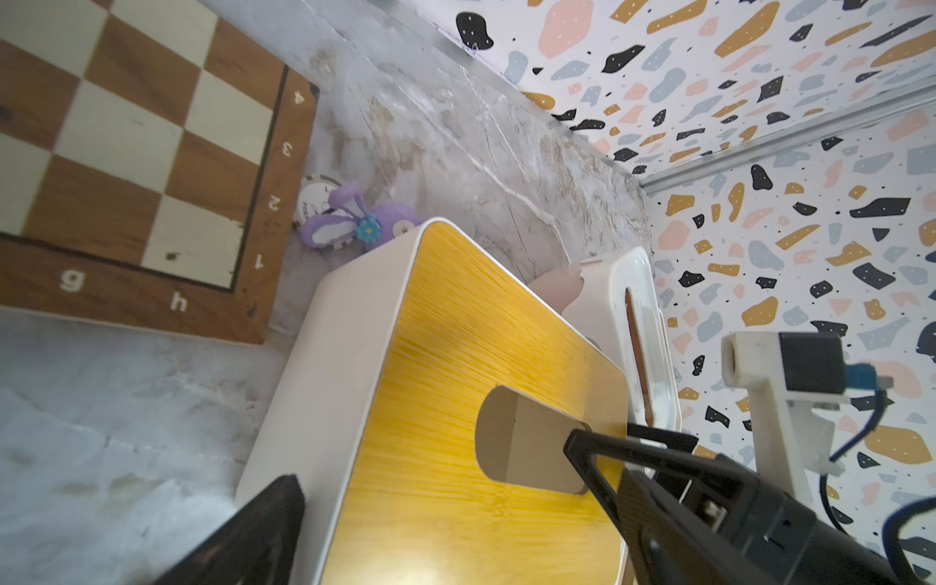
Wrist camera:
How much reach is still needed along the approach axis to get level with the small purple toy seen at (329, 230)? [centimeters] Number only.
10.5
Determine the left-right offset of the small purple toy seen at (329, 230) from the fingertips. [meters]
0.068 to the left
